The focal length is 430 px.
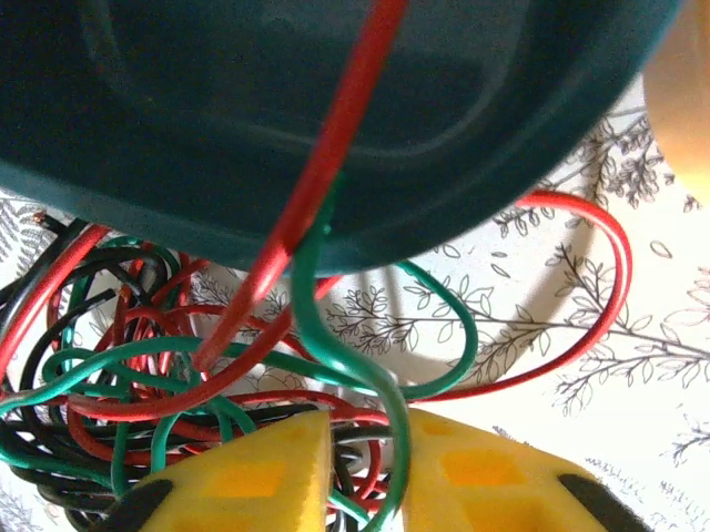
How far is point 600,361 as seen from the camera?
0.113 m

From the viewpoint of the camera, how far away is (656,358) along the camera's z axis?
0.356 ft

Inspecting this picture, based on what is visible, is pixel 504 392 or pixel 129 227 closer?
pixel 129 227

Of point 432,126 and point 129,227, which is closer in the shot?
point 129,227

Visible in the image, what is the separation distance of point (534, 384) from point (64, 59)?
6.67 inches

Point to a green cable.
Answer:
(401, 450)

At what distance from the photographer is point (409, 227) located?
0.064m

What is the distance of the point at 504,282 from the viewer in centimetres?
11.7

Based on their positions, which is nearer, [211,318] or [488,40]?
[488,40]

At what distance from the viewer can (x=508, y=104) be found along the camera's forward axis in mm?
100

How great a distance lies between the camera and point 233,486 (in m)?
0.069

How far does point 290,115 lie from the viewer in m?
0.125

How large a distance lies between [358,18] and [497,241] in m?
0.069

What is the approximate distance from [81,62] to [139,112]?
0.073ft

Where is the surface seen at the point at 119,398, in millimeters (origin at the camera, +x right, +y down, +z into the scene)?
(-71, 39, 127)

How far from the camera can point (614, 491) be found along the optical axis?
4.68 inches

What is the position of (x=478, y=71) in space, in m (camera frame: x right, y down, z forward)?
(0.030, -0.048, 0.106)
